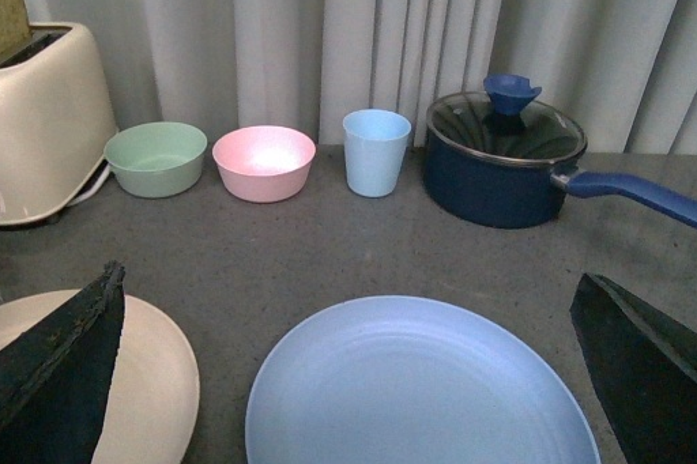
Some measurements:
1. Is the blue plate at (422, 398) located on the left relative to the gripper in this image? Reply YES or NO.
NO.
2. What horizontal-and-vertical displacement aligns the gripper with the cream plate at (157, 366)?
Left: 11.4cm / down: 25.7cm.
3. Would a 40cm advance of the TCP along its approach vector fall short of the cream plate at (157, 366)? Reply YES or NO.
NO.
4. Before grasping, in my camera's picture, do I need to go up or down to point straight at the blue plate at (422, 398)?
Down.
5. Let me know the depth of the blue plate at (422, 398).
39.3cm.
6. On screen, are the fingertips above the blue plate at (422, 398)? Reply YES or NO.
YES.
